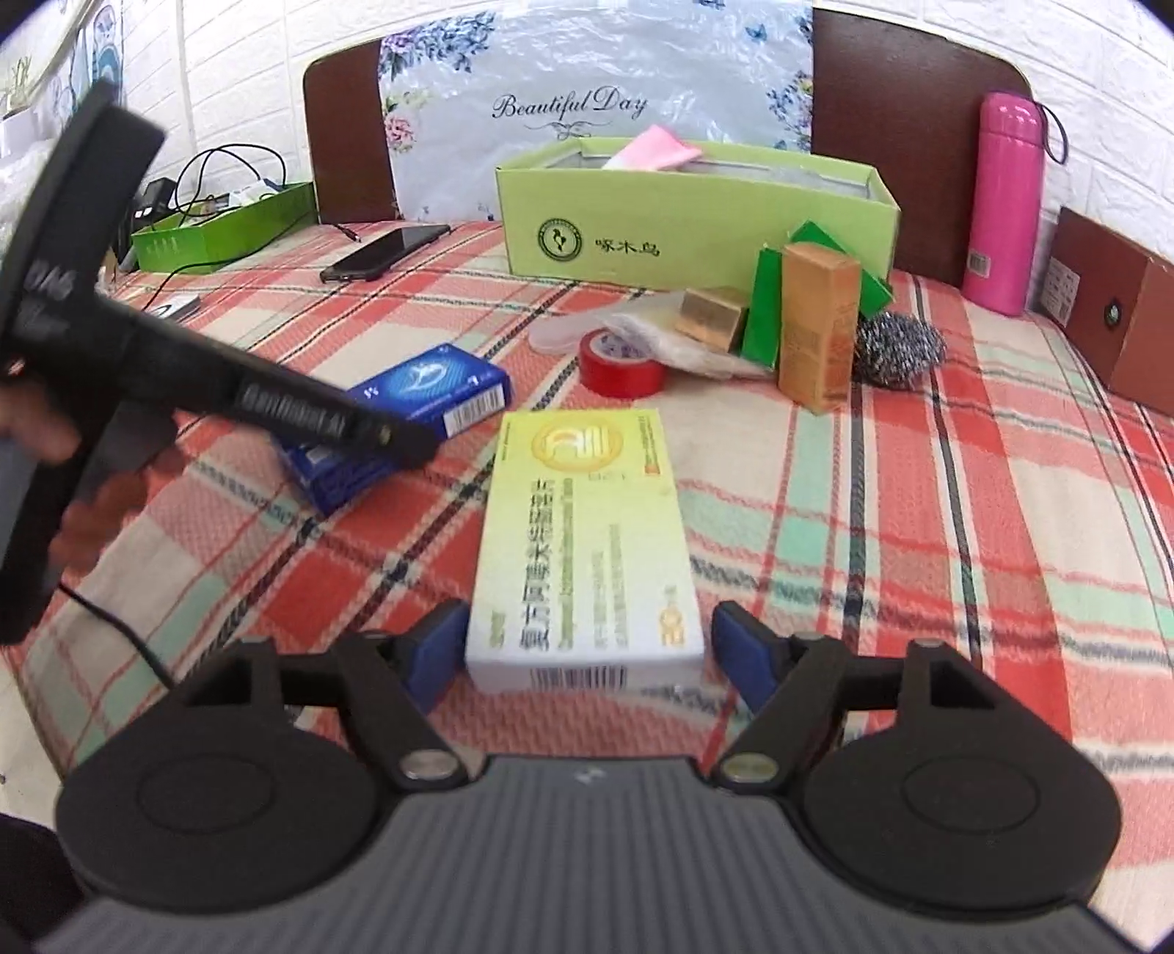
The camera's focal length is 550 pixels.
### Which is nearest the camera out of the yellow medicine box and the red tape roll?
yellow medicine box

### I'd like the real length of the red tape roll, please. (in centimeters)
4.3

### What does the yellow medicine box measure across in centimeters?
6.5

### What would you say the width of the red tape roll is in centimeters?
2.9

